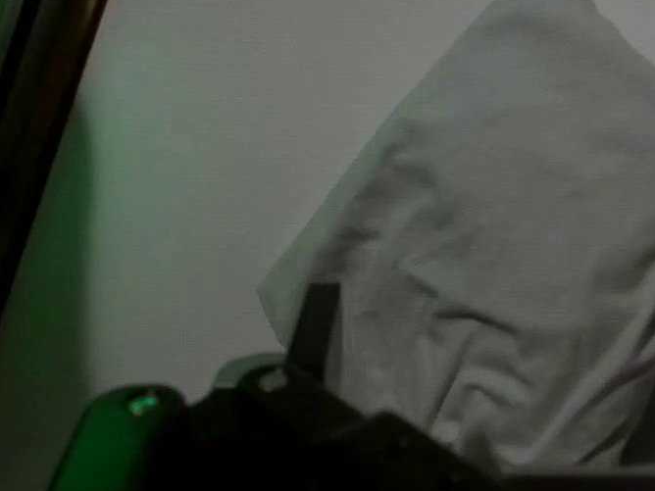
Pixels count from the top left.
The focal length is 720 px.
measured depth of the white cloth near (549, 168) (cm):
21.0
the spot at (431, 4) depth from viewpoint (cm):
27.3
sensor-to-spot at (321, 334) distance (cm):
13.4
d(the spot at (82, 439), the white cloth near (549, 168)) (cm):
15.4
